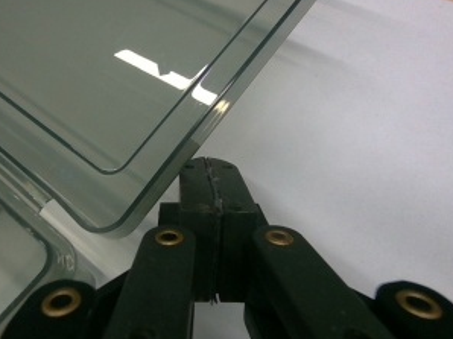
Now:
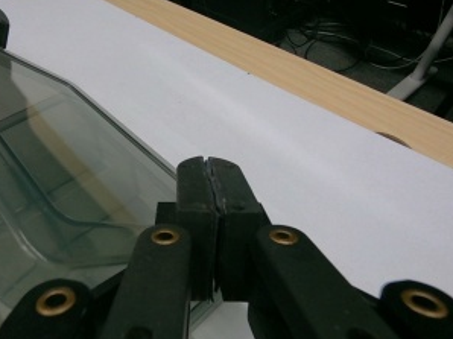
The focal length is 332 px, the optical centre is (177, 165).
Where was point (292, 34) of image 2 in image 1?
out of view
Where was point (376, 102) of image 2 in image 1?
out of view
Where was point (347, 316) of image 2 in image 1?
on the gripper
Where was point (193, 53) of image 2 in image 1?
out of view
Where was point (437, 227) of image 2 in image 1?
out of view
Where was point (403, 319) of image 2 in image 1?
on the gripper
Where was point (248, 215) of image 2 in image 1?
on the gripper
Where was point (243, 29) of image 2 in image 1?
out of view
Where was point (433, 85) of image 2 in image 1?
out of view
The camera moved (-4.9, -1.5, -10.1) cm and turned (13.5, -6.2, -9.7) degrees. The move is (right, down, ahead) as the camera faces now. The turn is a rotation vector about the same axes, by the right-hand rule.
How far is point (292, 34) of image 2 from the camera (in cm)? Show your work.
In image 1: out of view, so can't triangulate
Depth by eye: about 169.2 cm
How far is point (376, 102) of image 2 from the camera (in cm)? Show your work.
In image 1: out of view, so can't triangulate
Depth by eye: about 34.6 cm
